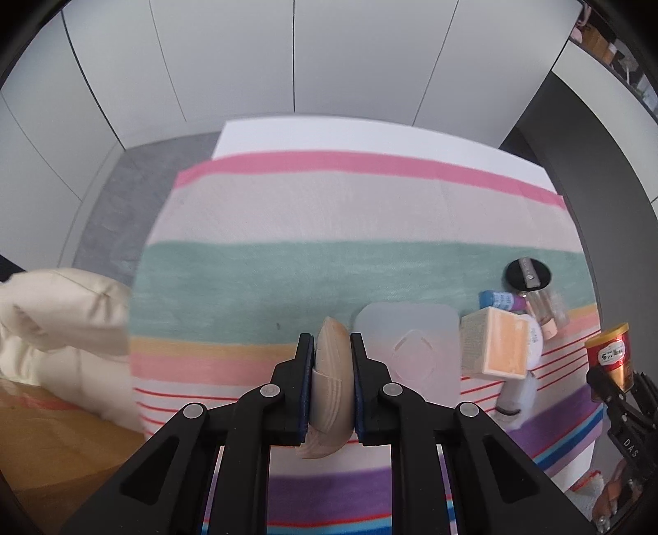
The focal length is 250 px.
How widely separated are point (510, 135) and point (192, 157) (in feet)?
5.852

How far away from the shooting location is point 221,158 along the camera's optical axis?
0.247m

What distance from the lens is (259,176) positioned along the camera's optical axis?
24.0 centimetres

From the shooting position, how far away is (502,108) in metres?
0.655

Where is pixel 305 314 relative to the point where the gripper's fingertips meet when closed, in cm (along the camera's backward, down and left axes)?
(-6.6, -0.7, 1.7)

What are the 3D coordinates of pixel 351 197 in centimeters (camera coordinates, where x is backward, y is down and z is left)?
(-23.8, -7.9, -2.4)

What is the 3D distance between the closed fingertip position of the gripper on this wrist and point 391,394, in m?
0.058

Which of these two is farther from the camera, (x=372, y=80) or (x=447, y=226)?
(x=372, y=80)

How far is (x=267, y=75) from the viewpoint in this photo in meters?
0.652

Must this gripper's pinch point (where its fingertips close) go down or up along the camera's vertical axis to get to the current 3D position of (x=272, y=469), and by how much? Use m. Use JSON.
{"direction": "down", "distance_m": 0.113}

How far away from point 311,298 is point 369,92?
0.877m

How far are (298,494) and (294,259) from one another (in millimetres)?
200

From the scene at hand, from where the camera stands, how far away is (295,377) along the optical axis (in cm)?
9.0

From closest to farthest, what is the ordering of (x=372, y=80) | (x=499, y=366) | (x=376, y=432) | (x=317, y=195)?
(x=376, y=432), (x=499, y=366), (x=317, y=195), (x=372, y=80)

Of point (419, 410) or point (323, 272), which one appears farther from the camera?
point (323, 272)

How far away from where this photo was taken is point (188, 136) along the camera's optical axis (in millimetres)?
878

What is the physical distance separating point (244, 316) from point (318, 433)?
128mm

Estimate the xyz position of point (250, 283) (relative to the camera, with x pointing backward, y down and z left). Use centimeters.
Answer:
(-20.1, 0.4, 6.3)

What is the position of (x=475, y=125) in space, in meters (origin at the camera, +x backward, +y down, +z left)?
(-0.775, -0.637, -0.616)

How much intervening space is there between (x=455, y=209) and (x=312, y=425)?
25.4 cm

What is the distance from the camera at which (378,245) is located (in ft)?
0.729

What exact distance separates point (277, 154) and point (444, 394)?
28.2 centimetres

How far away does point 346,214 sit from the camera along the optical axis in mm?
231

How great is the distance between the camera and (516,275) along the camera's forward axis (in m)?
0.205

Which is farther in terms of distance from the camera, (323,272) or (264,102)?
(264,102)

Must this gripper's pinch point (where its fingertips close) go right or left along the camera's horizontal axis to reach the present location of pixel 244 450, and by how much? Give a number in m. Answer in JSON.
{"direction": "left", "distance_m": 0.022}

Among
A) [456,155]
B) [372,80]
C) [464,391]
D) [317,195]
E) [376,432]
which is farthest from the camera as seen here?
[372,80]
